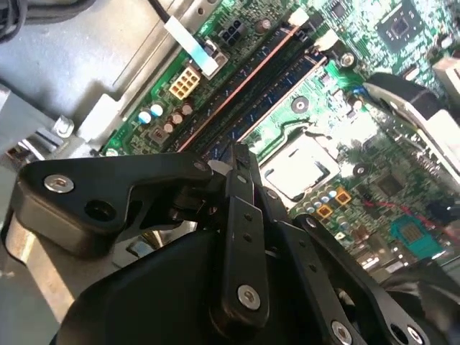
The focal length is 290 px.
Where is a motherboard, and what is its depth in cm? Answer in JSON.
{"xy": [352, 170], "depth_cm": 22.1}
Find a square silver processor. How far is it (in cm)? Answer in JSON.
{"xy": [300, 167], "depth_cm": 21.4}
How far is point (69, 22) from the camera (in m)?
0.180
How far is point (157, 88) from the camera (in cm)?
18.5
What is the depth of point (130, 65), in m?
0.193
